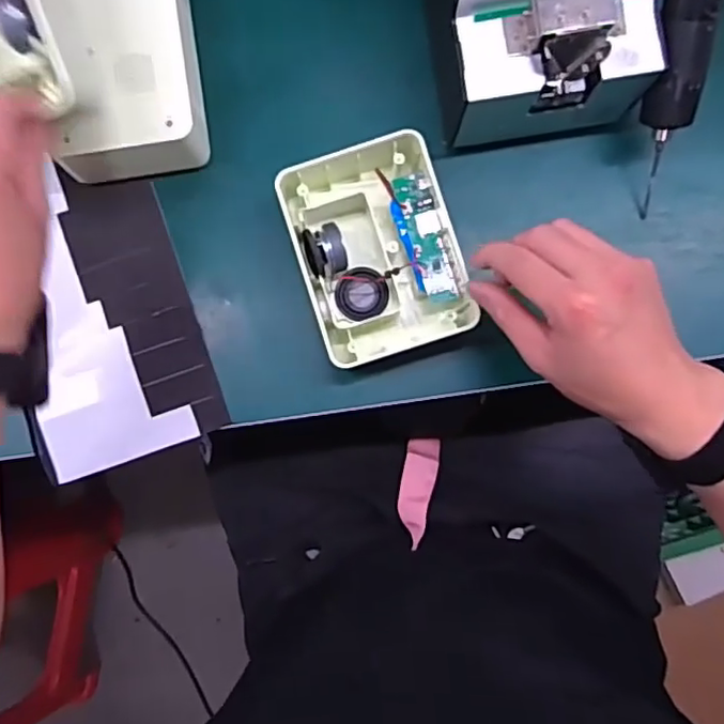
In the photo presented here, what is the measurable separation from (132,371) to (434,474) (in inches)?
11.10

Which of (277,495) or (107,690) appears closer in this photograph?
(277,495)

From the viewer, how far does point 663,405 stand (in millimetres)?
357

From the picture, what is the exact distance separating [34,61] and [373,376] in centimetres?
29.5

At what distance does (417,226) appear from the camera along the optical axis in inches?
17.87

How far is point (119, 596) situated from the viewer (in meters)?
1.166

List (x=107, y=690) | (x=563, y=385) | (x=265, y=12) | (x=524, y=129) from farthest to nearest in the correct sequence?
(x=107, y=690) → (x=265, y=12) → (x=524, y=129) → (x=563, y=385)

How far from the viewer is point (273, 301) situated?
49.5 cm

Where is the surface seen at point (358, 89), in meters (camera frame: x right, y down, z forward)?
(-0.003, -0.222, 0.525)

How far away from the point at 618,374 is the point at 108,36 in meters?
0.391

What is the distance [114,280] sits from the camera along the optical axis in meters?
0.478

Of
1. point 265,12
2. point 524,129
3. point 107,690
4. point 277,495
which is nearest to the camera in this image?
point 524,129

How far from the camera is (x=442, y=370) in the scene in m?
0.490

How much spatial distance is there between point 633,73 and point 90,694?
48.16 inches

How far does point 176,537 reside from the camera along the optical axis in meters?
1.148

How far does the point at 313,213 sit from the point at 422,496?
0.889ft

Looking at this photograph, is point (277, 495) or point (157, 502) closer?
point (277, 495)

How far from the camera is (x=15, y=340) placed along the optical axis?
1.088ft

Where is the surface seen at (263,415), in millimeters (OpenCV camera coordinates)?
(-74, 40, 475)

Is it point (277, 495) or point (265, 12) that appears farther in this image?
point (277, 495)

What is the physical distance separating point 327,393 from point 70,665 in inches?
32.68

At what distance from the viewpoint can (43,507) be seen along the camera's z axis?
1.099 meters

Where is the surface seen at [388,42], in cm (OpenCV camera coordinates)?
(2.1, -25.4, 51.4)
